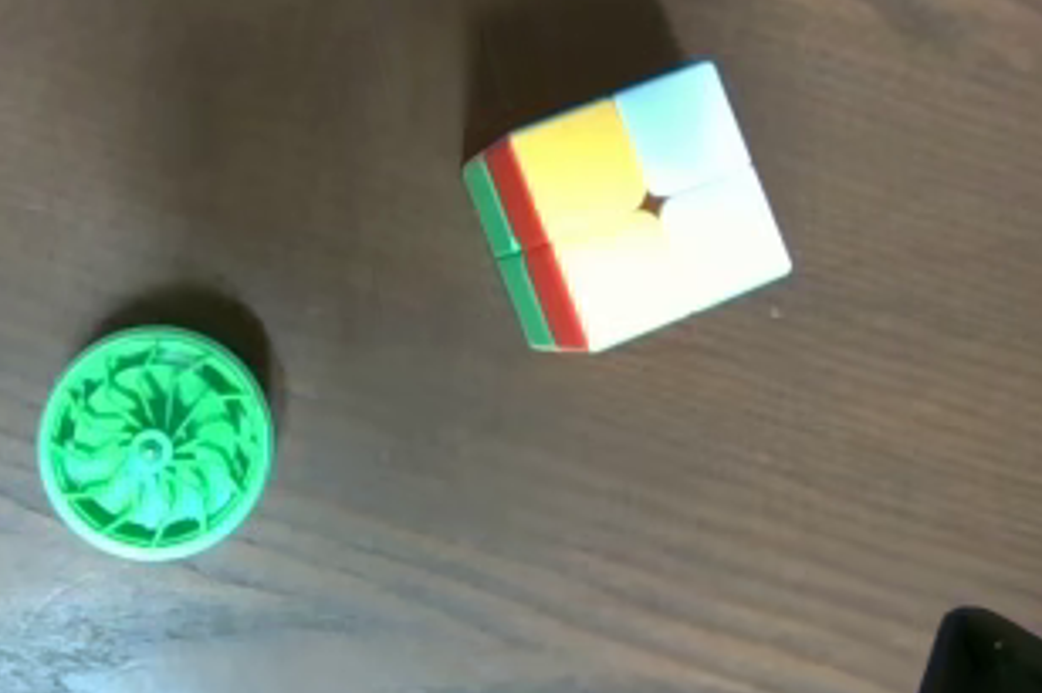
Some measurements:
Which side of the multicoloured cube at pixel <617, 190> needs a block so the green round toy can't slide sideways into it, left or right, from the camera's view?

left

Scanning the picture right to left like Arabic text, which would you reach first, the multicoloured cube at pixel <617, 190> or the green round toy?

the multicoloured cube

